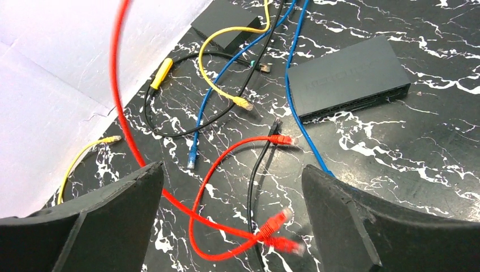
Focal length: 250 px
Could you estimate how far the switch is from the camera? Roughly is fine. Spell it out.
Thirty-seven centimetres
Does the width of the switch exceed 5 centimetres? Yes or no?
Yes
